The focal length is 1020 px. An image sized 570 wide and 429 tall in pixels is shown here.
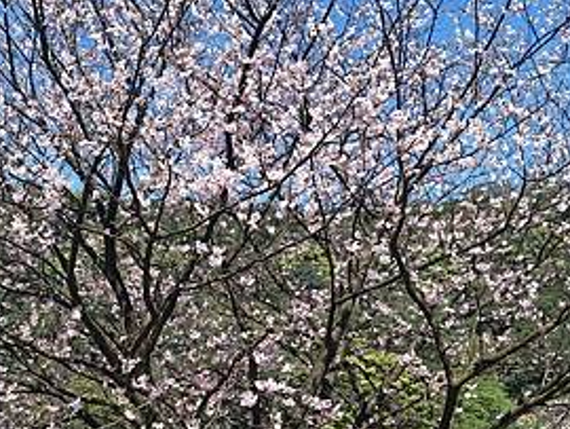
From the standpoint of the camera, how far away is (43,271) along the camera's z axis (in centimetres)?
715

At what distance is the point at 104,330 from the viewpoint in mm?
6886

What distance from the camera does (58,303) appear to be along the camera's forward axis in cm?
712

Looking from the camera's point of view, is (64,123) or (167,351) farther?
(167,351)

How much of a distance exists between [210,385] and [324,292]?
1206 millimetres

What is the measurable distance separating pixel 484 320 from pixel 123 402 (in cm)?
276

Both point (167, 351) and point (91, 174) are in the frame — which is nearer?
point (91, 174)

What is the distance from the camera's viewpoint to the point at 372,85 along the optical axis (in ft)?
22.9

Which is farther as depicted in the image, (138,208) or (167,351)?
(167,351)

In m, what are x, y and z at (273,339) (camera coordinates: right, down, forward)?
(-0.09, 0.92, 7.45)

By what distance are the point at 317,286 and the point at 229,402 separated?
1213mm

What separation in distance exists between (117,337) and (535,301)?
3.24m

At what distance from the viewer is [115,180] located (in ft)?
22.2

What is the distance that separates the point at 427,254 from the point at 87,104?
107 inches

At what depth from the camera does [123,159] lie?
645 cm

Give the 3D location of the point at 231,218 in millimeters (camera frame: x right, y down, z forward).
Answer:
(-373, 31, 7038)

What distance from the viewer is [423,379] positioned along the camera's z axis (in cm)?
800

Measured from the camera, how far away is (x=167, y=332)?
790cm

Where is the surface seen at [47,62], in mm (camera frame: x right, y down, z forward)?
(-1502, -957, 6466)

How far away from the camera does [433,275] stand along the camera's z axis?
25.7ft

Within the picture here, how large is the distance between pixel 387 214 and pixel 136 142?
1.75m
